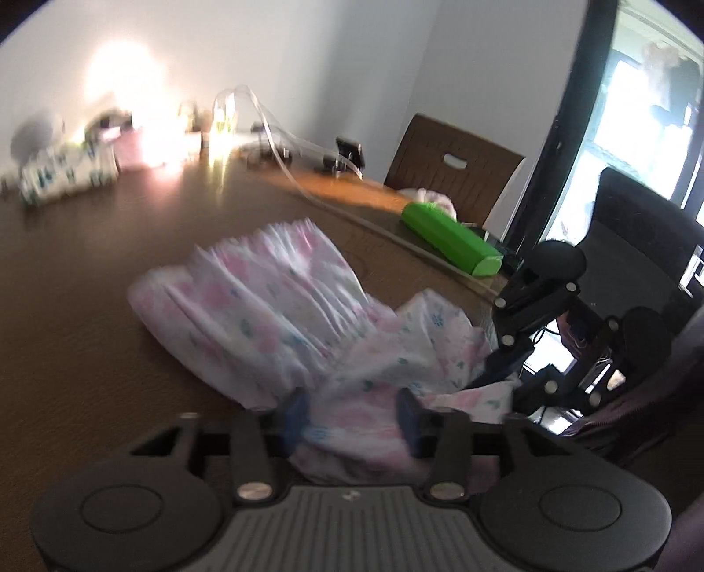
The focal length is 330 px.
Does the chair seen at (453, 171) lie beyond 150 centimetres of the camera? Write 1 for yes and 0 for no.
0
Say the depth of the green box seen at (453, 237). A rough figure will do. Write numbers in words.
forty centimetres
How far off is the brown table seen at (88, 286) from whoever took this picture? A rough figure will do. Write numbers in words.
nineteen centimetres
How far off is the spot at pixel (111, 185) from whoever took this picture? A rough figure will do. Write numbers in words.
thirty-five centimetres
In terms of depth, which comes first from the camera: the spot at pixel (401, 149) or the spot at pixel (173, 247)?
the spot at pixel (173, 247)
